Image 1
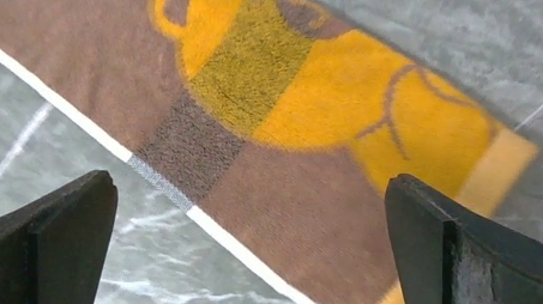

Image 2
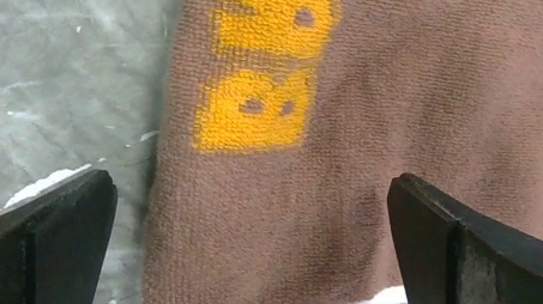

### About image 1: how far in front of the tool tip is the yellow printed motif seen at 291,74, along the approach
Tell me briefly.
Roughly 4.6 inches.

